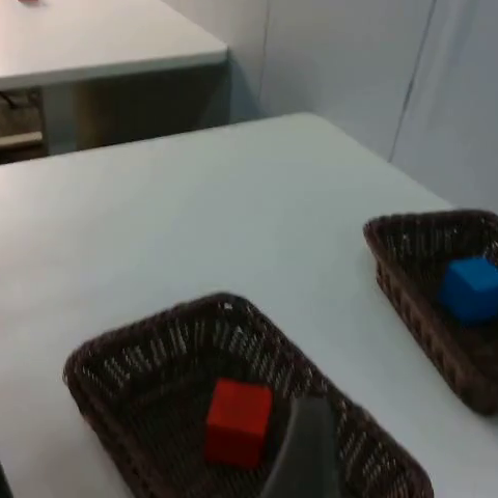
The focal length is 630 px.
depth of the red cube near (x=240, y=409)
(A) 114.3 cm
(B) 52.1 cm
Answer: (B) 52.1 cm
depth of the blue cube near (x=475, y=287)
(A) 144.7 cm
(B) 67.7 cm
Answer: (B) 67.7 cm
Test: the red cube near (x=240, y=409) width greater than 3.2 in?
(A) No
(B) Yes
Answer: (A) No
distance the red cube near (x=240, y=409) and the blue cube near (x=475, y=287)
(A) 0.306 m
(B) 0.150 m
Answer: (A) 0.306 m
